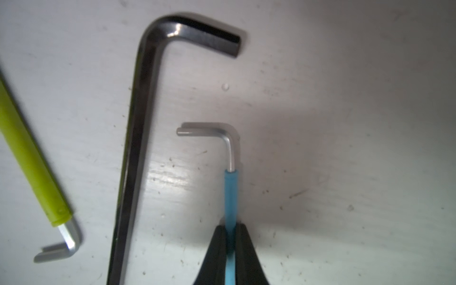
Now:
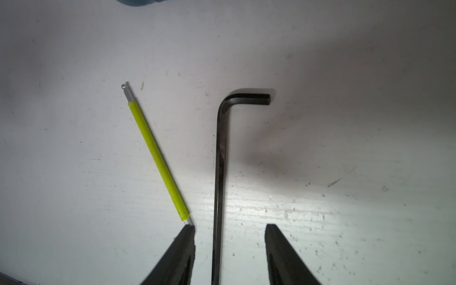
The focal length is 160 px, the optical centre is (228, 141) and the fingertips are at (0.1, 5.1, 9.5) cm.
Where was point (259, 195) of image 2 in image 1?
[194, 197]
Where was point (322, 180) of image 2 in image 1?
[284, 189]
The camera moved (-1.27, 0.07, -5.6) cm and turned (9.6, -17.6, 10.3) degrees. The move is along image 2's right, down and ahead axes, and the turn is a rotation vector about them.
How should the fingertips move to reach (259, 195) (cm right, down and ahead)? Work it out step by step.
Match in image 1: (194, 197)
Lens distortion: small
With the camera's turn undone = (194, 197) rotated by (-9.6, 17.6, -10.3) degrees = (257, 230)
Shift in y = 230 - 195 = 35 px
Pixels from centre = 230 - 141 = 89 px
Depth = (focal length * move down - pixels from centre * move ahead) / shift = (160 * 0.07 - 89 * (-5.6)) / 35 = (11.2 - (-498.4)) / 35 = 509.6 / 35 = 14.6 cm
Right of the camera: about 2.8 cm
Down from the camera: about 4.6 cm
Offset = (right, down, depth) - fingertips = (2.8, 4.6, 14.6) - (0.1, 5.1, 9.5) = (2.7, -0.5, 5.1) cm
Between the fingers? no
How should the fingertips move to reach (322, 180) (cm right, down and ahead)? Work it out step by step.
Match in image 1: (284, 189)
Lens distortion: small
With the camera's turn undone = (284, 189) rotated by (-9.6, 17.6, -10.3) degrees = (368, 214)
Shift in x = 368 - 322 = 46 px
Pixels from centre = 368 - 228 = 140 px
Depth = (focal length * move right - pixels from centre * move ahead) / shift = (160 * (-1.27) - 140 * (-5.6)) / 46 = (-203.2 - (-784)) / 46 = 580.8 / 46 = 12.6 cm
Right of the camera: about 7.4 cm
Down from the camera: about 2.9 cm
Offset = (right, down, depth) - fingertips = (7.4, 2.9, 12.6) - (0.1, 5.1, 9.5) = (7.3, -2.2, 3.1) cm
Between the fingers? no
